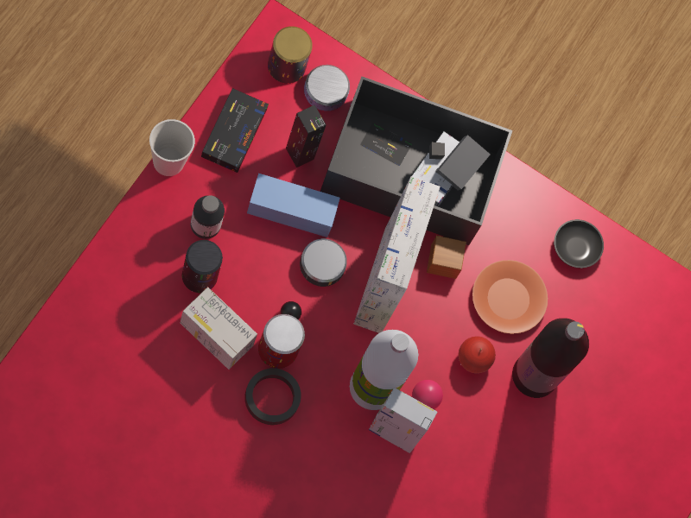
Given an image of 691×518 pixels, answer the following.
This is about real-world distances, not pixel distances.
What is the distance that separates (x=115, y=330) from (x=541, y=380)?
0.778 meters

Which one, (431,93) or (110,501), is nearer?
(110,501)

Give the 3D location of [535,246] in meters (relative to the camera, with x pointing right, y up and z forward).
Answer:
(0.362, 0.024, 3.956)

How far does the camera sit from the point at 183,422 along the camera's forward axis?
375.8cm

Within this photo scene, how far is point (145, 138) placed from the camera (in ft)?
15.442

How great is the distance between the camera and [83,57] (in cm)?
474.6

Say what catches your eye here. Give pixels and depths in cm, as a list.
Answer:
- bottle [207,217]: 378.0 cm

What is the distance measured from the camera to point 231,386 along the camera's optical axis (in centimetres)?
379.1

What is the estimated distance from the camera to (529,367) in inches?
147.72

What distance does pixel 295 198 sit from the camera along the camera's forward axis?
3.852 meters

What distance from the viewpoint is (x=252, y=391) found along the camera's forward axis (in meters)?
3.769

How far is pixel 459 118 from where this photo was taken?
3905 mm

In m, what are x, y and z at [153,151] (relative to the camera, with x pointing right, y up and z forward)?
(-0.350, 0.196, 3.789)

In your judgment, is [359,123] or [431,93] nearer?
[359,123]

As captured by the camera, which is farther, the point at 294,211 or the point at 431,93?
the point at 431,93

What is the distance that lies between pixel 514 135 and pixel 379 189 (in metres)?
1.076

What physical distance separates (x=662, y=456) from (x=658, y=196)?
3.639ft

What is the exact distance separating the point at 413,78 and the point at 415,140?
87.9 cm
